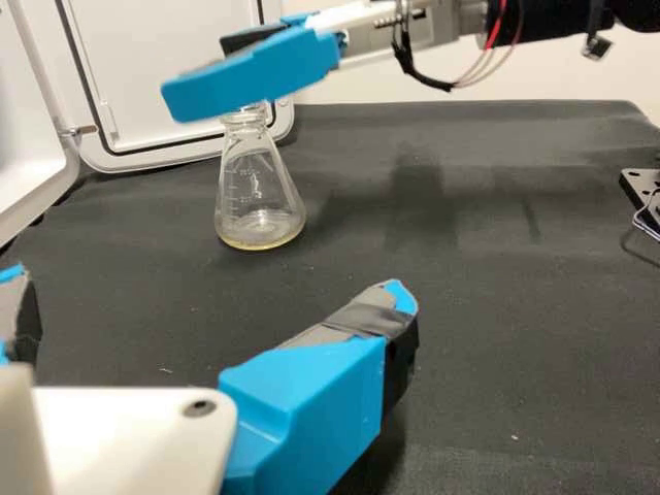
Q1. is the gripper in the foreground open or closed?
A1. Open

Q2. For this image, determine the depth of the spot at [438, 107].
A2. 70.9 cm

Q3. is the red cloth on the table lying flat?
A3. The cloth is black, not red

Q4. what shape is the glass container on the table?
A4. Conical, with a narrow neck

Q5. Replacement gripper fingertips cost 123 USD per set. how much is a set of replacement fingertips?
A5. 123 USD

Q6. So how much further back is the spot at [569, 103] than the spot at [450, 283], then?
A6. 35.6 cm

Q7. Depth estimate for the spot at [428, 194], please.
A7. 44.8 cm

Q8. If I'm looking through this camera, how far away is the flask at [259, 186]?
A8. 36.5 cm

